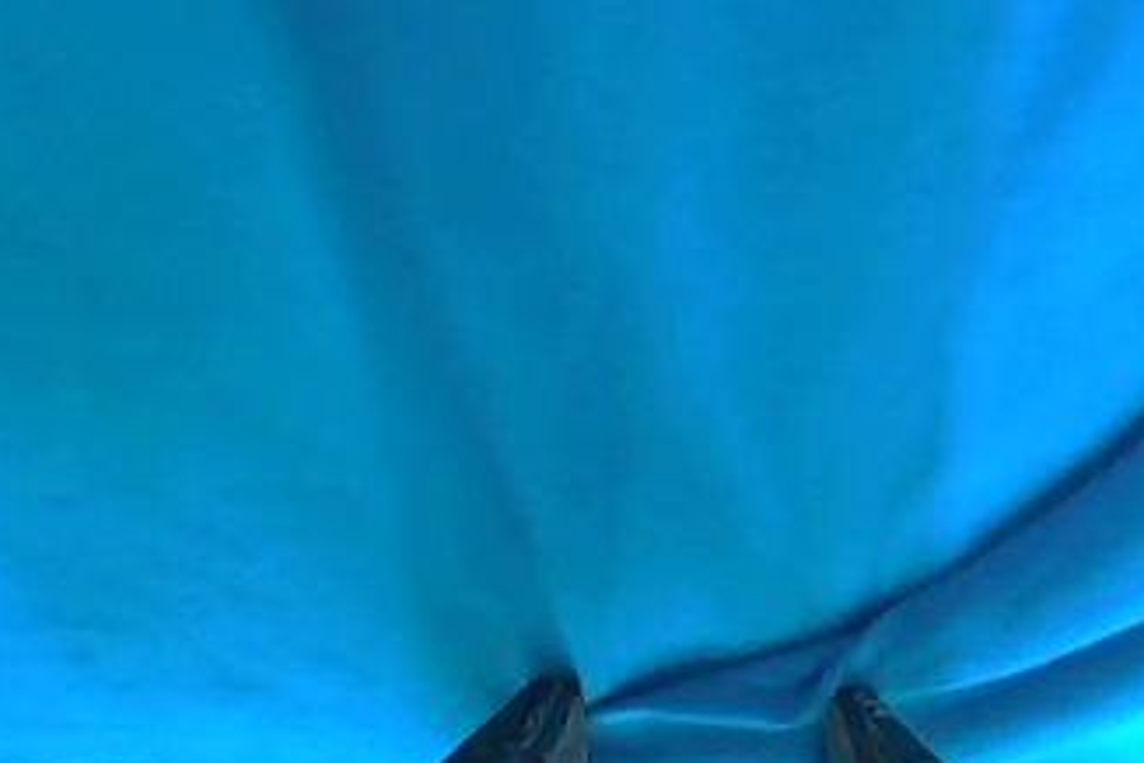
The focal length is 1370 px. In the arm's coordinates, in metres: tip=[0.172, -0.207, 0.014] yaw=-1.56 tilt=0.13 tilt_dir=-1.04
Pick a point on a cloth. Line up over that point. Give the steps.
Cloth: pixel (645, 215)
Spot straight below the gripper: (698, 718)
Error right in the picture ~ -0.004 m
Error up in the picture ~ 0.062 m
Picture right, in the arm's axes = (cos(yaw), sin(yaw)) = (cos(-1.56), sin(-1.56)) = (0.011, -1.000)
Picture up, in the arm's axes = (-sin(yaw), cos(yaw)) = (1.000, 0.011)
Move = error right * picture right + error up * picture up = -0.004 * (0.011, -1.000) + 0.062 * (1.000, 0.011) = (0.062, 0.005) m
New position = tip + move = (0.172, -0.207) + (0.062, 0.005) = (0.234, -0.202) m
Length of the move = sqrt(0.062**2 + 0.005**2) = 0.062 m
Already lined up (within 0.02 m)? 0.062 >= 0.02, so no
